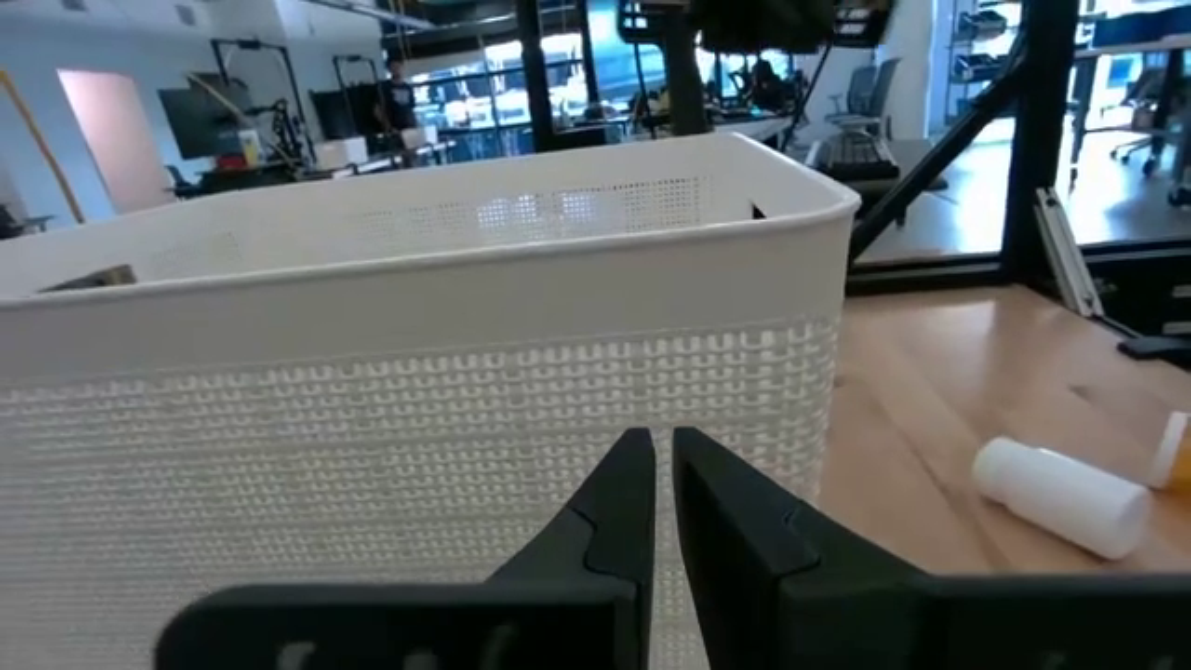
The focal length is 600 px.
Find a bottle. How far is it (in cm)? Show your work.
Pixel: (1089, 505)
Endpoints: (1046, 530), (1074, 461)
Span in the image = sqrt((1074 - 1046)**2 + (530 - 461)**2) = 74 px
Real span ~ 3.9 cm
Distance from the camera = focal length * real span / span in the image = 600 * 3.9 / 74 = 31.6 cm
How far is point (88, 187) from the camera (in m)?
3.237
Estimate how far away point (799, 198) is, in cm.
18.7
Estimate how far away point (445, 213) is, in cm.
41.1
